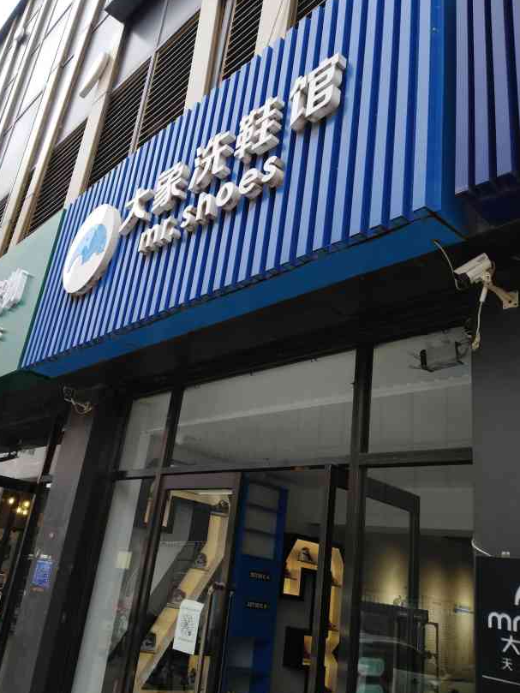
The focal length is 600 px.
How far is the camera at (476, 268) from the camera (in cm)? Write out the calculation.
Edges: (458, 279), (491, 260)
True span ~ 17.2 cm
Apparent span = sqrt((491 - 458)**2 + (279 - 260)**2) = 38 px
Distance from the camera = focal length * true span / apparent span = 600 * 17.2 / 38 = 271.6 cm
